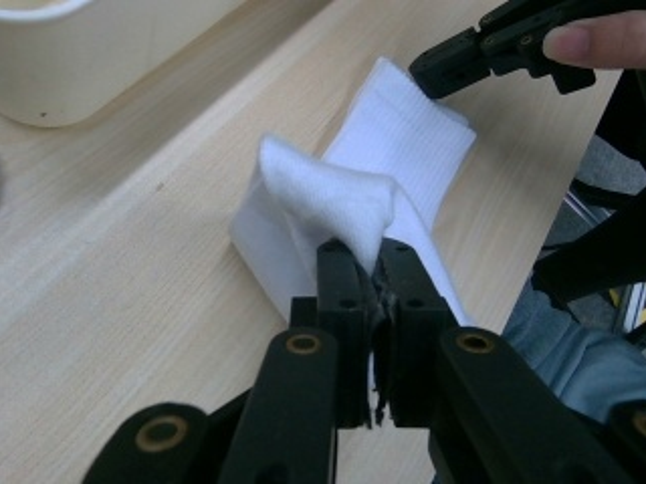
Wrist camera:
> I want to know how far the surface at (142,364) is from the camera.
177 millimetres.
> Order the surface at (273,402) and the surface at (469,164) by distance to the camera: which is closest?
The surface at (273,402).
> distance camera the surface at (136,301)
182 millimetres.
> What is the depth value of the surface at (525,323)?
322 millimetres.
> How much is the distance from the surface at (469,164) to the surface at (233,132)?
150 millimetres.
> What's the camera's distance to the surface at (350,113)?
244 millimetres.
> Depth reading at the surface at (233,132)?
219 millimetres.
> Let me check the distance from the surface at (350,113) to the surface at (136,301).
147 millimetres.
